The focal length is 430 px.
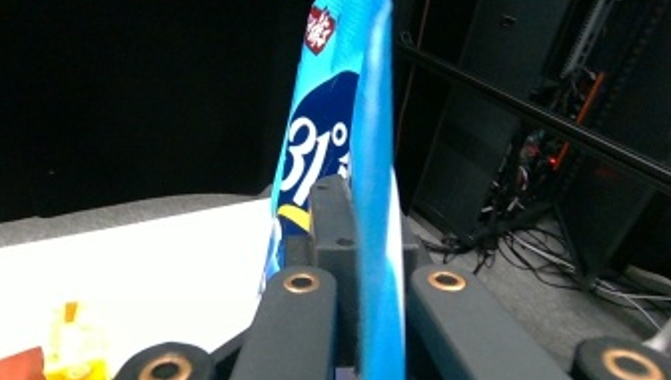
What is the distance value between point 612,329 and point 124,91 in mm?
1779

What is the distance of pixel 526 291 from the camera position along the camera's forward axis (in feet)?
5.447

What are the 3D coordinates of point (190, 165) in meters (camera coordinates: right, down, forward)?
(-0.490, -0.084, 1.431)

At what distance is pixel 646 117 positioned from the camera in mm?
1424

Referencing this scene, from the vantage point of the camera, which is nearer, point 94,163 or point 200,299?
point 200,299

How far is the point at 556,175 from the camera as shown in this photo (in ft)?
6.370

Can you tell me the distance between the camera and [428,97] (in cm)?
149.1

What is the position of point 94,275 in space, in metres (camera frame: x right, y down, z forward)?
(-0.293, 0.103, 0.509)

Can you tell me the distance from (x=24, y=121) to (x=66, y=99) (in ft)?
0.388

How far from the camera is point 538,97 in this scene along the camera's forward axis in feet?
5.568

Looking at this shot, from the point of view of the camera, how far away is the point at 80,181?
1.247m

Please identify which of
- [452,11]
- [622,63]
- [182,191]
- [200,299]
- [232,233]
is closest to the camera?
[200,299]

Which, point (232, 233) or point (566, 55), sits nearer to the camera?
point (232, 233)

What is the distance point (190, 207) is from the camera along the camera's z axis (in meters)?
1.454

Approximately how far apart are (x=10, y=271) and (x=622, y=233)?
1604 millimetres

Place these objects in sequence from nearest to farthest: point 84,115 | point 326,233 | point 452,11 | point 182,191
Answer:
point 326,233 → point 84,115 → point 452,11 → point 182,191

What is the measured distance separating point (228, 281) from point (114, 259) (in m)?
0.149

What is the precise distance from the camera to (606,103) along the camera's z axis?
1.697 m

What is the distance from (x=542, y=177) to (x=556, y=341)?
28.92 inches

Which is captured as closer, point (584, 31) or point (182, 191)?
point (182, 191)

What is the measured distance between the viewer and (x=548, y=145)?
6.114 ft

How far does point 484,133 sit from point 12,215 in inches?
59.93

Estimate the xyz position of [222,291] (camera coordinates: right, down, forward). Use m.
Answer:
(-0.140, 0.124, 0.530)
